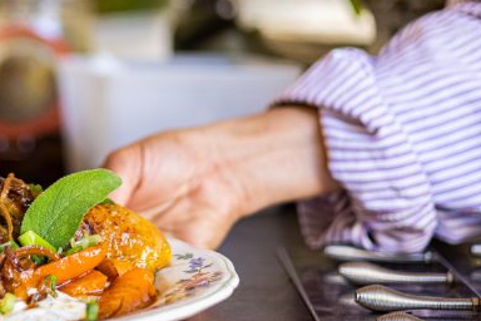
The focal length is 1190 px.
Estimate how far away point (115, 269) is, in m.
0.73
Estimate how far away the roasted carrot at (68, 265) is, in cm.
71.3
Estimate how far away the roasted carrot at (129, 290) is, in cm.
67.8
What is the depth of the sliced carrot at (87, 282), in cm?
71.0
